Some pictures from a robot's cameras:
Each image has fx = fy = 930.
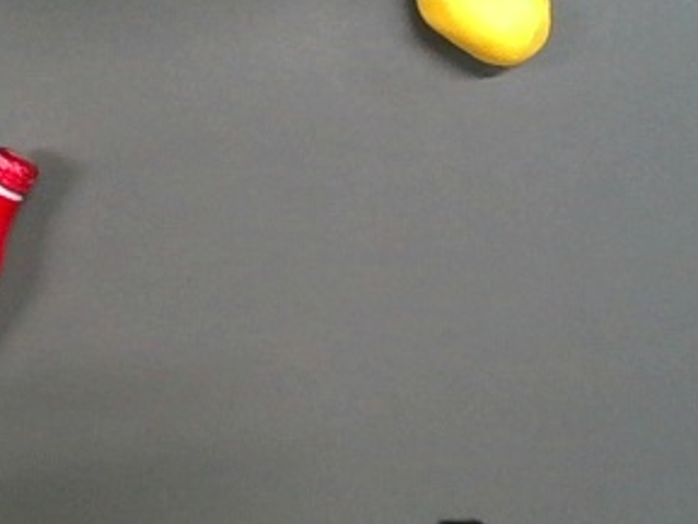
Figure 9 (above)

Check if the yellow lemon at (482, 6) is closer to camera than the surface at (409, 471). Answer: Yes
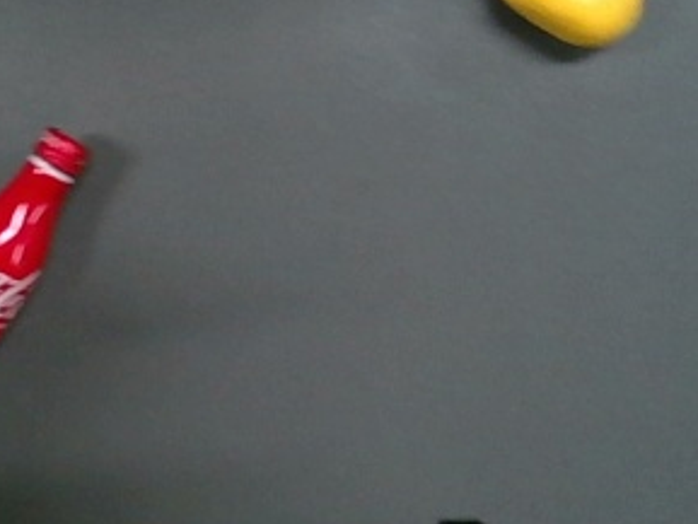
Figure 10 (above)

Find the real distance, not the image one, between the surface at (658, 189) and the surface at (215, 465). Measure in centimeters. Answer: 29.7 cm
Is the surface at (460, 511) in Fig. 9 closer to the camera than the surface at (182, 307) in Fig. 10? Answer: No
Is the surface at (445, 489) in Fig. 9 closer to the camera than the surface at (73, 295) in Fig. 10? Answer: No
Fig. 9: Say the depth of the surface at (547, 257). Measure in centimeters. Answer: 59.8 cm
